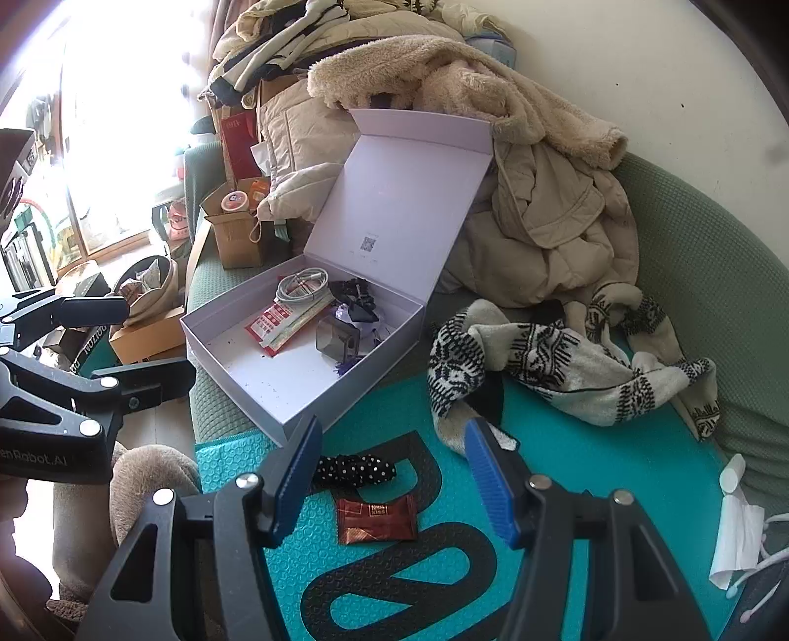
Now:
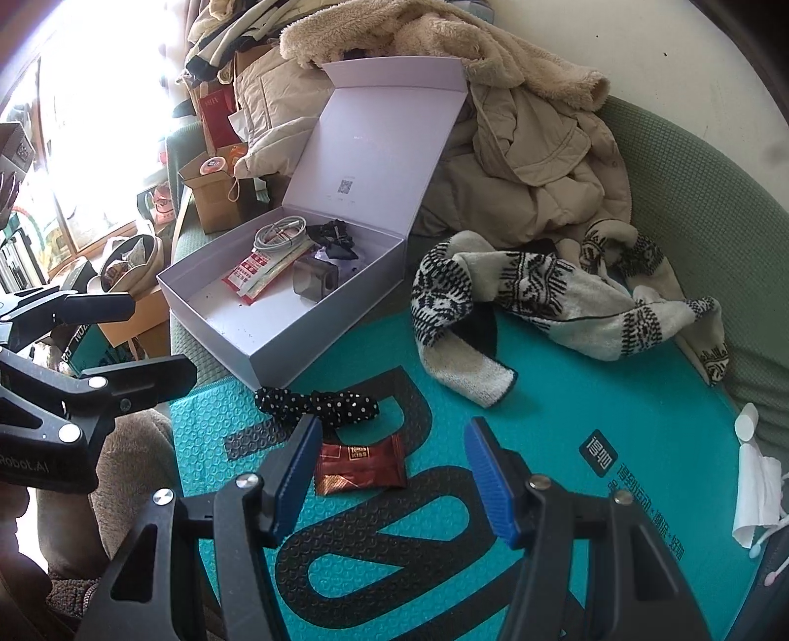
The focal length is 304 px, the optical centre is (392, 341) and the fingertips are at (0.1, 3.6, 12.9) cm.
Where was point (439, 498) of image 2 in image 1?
[445, 549]
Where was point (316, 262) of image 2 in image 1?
[339, 324]
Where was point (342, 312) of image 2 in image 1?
[364, 378]
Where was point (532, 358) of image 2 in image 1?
[535, 425]
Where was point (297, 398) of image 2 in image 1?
[324, 460]
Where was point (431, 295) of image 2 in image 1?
[447, 366]
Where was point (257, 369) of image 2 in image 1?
[288, 434]
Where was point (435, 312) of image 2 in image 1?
[450, 385]
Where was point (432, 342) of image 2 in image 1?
[447, 414]
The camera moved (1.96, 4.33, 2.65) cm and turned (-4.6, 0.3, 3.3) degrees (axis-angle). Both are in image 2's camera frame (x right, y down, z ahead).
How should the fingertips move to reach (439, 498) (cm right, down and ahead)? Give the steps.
Same point in image 1: (445, 549)
Lens distortion: too large to triangulate
Depth by eye ≈ 20.5 cm
Right of the camera ≈ 3.6 cm
Down from the camera ≈ 11.8 cm
From the fingertips = (right, down, depth) - fingertips = (3.6, 11.8, 20.5) - (0.1, 3.6, 12.9) = (3.5, 8.2, 7.6) cm
Is that point where the fingertips would close? no
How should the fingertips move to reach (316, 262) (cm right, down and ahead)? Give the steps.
Same point in image 1: (339, 324)
Lens distortion: too large to triangulate
Depth by eye ≈ 31.8 cm
Right of the camera ≈ -8.3 cm
Down from the camera ≈ -8.6 cm
From the fingertips = (right, down, depth) - fingertips = (-8.3, -8.6, 31.8) - (0.1, 3.6, 12.9) = (-8.4, -12.2, 18.9) cm
Is that point where the fingertips would close? no
